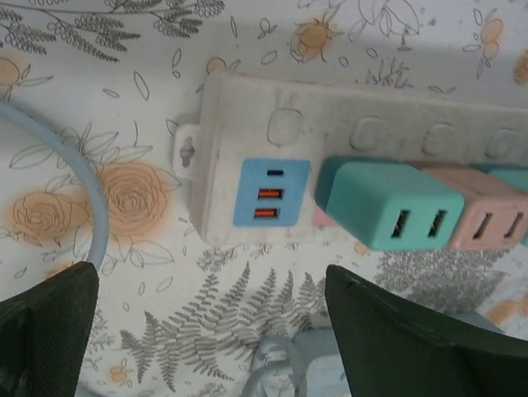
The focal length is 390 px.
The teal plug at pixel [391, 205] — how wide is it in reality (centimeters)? 5.2
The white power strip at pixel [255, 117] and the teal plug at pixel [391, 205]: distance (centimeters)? 6.4
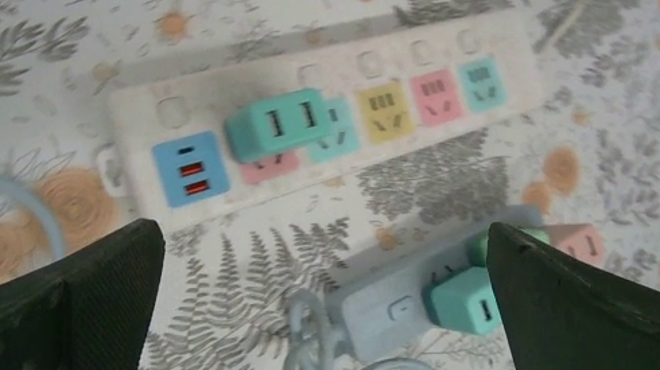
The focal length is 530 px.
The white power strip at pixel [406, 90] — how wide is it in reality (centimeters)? 7.6
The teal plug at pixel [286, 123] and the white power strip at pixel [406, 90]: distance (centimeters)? 11.6
